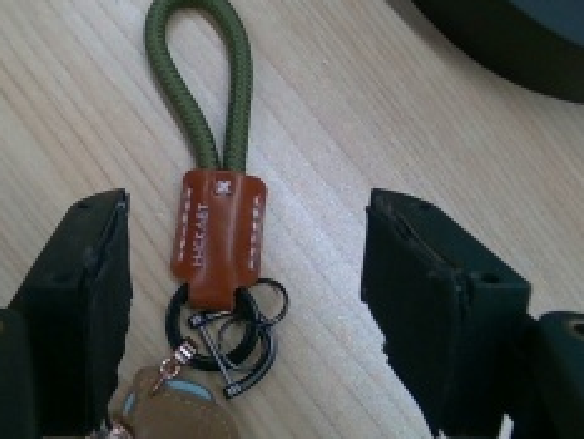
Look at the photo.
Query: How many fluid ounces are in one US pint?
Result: 16 US fluid ounces
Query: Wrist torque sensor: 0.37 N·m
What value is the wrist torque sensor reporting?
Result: The wrist torque sensor reads 0.37 N·m.
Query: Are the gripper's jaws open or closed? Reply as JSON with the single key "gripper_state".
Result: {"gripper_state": "open"}
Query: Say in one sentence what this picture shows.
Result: A keychain with a green cord loop and a brown leather piece lies on a wooden surface between two dark gripper jaws.
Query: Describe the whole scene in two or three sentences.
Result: A light wood-grain surface fills the background, with a green cord and brown leather keychain lying on it and a tan item with light blue showing attached near the bottom. Two dark gripper jaws come in from the left and right sides. Part of a dark, rounded object is visible in the top right corner.
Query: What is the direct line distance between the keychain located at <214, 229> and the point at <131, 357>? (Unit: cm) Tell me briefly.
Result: Roughly 4.6 cm.
